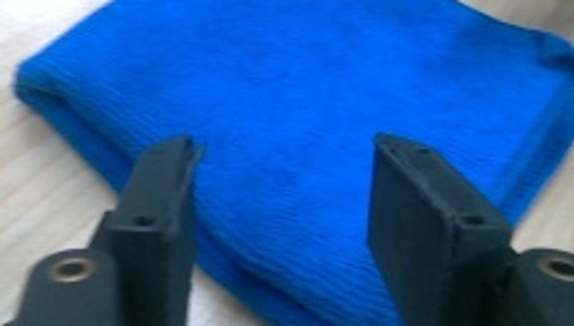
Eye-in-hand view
> Do you think the surface at x=162, y=177 or the surface at x=284, y=41 is closer to the camera? Answer in JSON.
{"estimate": "surface at x=162, y=177"}
> Which is the closer of the two, the surface at x=301, y=31 or the surface at x=177, y=78? Answer in JSON.
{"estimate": "surface at x=177, y=78"}
> Find the distance between the surface at x=525, y=262 and the camera. I need it in mm. Answer in JSON.
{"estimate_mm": 73}
> How far back from the lens is the surface at x=207, y=279 in mm? Answer in JSON.
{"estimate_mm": 152}
